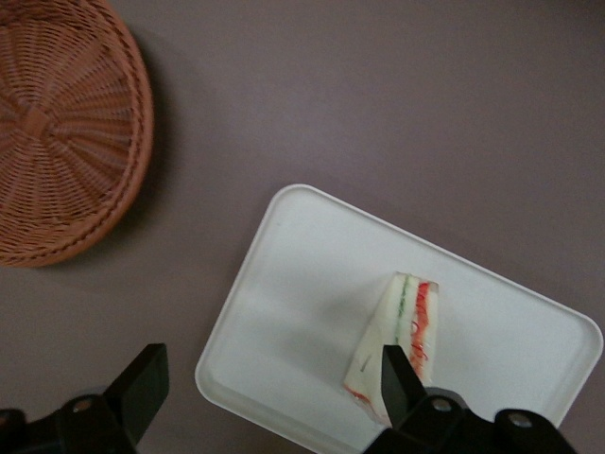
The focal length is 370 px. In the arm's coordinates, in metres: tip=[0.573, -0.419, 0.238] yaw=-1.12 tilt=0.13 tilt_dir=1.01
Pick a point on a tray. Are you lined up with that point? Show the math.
Tray: pixel (284, 312)
Spot straight below the gripper: (307, 267)
Offset right in the image ≈ -0.026 m
Offset up in the image ≈ -0.051 m
Image right, in the arm's axes = (cos(yaw), sin(yaw)) = (cos(-1.12), sin(-1.12)) = (0.436, -0.900)
Image up, in the arm's axes = (-sin(yaw), cos(yaw)) = (0.900, 0.436)
Move = offset right × image right + offset up × image up = -0.026 × (0.436, -0.900) + (-0.051) × (0.900, 0.436) = (-0.057, 0.001) m
Target = tip + move = (0.573, -0.419) + (-0.057, 0.001) = (0.516, -0.418) m
Distance to move = √((-0.057)² + 0.001²) = 0.057 m
Lined up (within 0.02 m)? 0.057 ≥ 0.02, so no
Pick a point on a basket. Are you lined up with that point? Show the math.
Basket: pixel (57, 131)
Spot straight below the gripper: (307, 267)
Offset right in the image ≈ -0.268 m
Offset up in the image ≈ 0.147 m
Image right, in the arm's axes = (cos(yaw), sin(yaw)) = (cos(-1.12), sin(-1.12)) = (0.436, -0.900)
Image up, in the arm's axes = (-sin(yaw), cos(yaw)) = (0.900, 0.436)
Move = offset right × image right + offset up × image up = -0.268 × (0.436, -0.900) + 0.147 × (0.900, 0.436) = (0.015, 0.305) m
Target = tip + move = (0.573, -0.419) + (0.015, 0.305) = (0.588, -0.114) m
Distance to move = √(0.015² + 0.305²) = 0.305 m
Lined up (within 0.02 m)? 0.305 ≥ 0.02, so no
